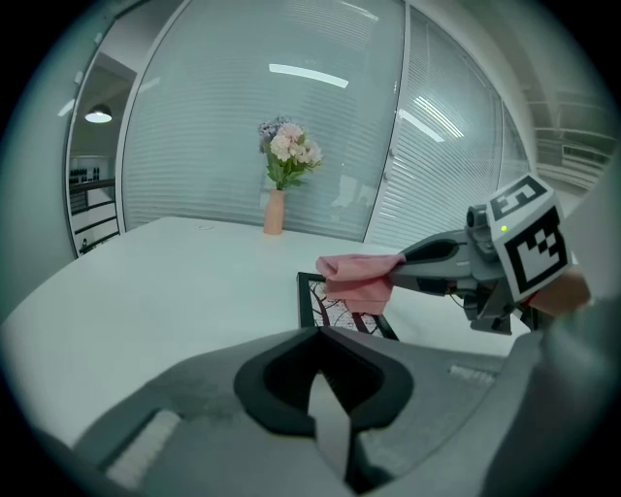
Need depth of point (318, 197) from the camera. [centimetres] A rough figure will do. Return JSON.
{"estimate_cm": 50}
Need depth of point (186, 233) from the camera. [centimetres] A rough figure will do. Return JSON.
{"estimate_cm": 30}
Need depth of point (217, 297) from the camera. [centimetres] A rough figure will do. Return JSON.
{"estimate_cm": 16}
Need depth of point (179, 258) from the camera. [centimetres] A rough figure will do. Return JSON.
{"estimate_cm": 20}
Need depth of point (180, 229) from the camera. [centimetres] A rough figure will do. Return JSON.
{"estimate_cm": 31}
